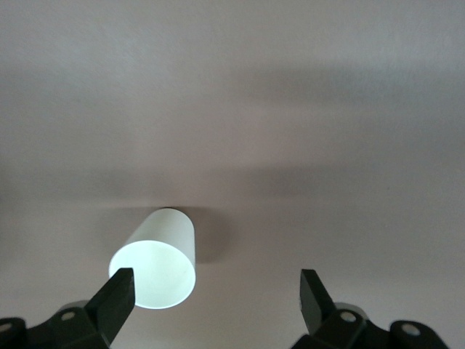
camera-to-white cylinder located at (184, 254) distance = 25.3 centimeters.
